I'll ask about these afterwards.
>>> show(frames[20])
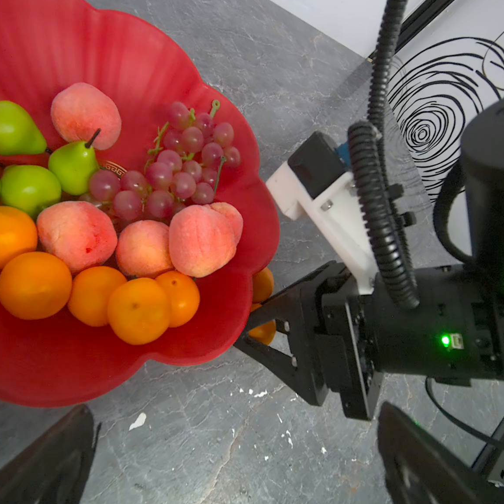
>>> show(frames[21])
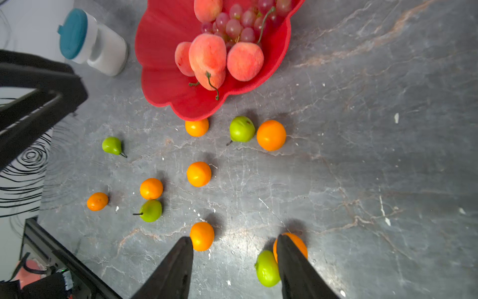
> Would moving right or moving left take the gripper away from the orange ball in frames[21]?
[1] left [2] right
[2] right
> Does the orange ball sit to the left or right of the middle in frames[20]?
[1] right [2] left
[2] left
